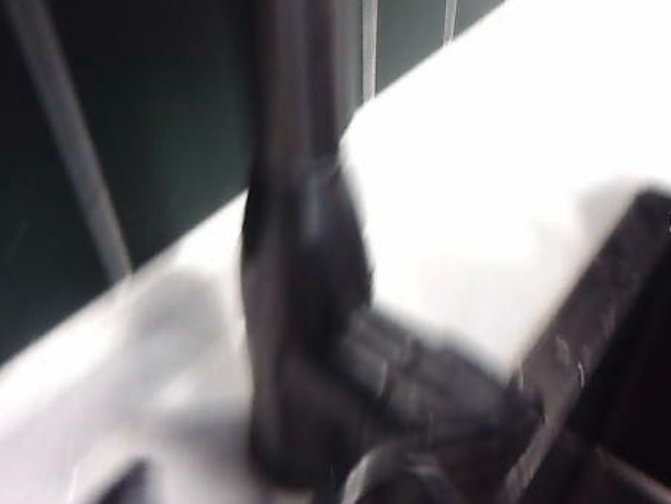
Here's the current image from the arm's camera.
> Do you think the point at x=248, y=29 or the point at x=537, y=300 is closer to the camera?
The point at x=248, y=29 is nearer.
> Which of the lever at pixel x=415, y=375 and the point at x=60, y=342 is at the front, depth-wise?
That would be the lever at pixel x=415, y=375.
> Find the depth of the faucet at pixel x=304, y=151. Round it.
6 inches from the camera.
